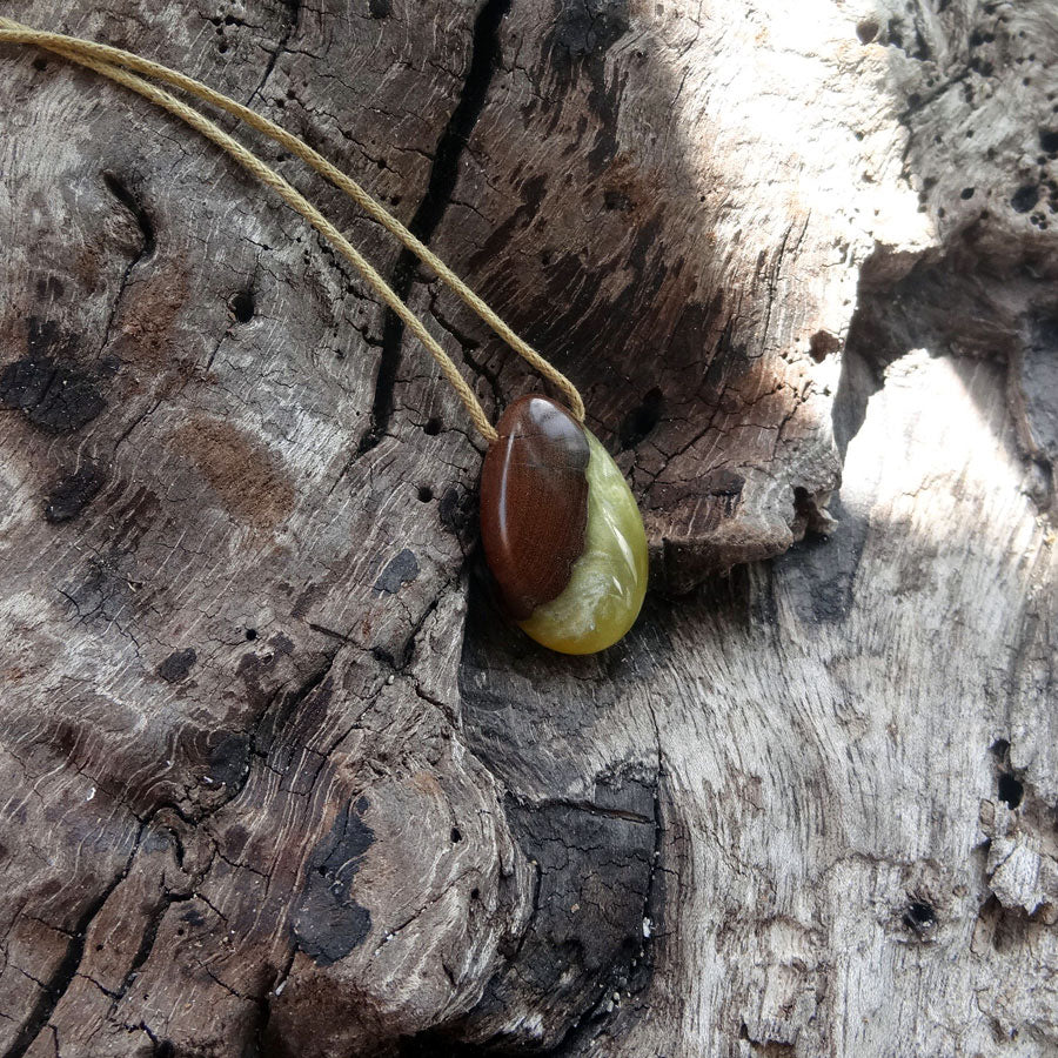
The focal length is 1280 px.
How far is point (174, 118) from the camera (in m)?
0.177
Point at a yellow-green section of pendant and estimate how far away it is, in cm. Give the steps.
Pixel: (600, 568)
Opposite edges: (578, 653), (616, 464)
Apparent size = √((616 - 578)² + (653 - 464)²) = 193 px
Actual size ≈ 2.9 cm
Depth = focal length · actual size / apparent size = 1280 · 2.9 / 193 = 19.2 cm
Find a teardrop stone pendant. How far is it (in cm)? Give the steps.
Pixel: (561, 529)
Opposite edges: (523, 397), (594, 651)
Apparent size = √((594 - 523)² + (651 - 397)²) = 264 px
Actual size ≈ 3.9 cm
Depth = focal length · actual size / apparent size = 1280 · 3.9 / 264 = 18.9 cm
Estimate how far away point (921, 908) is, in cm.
18.7
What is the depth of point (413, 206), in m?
0.192
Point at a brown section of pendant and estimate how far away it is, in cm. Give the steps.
Pixel: (535, 502)
Opposite edges: (523, 620), (542, 396)
Apparent size = √((542 - 523)² + (620 - 396)²) = 225 px
Actual size ≈ 3.3 cm
Depth = focal length · actual size / apparent size = 1280 · 3.3 / 225 = 18.8 cm
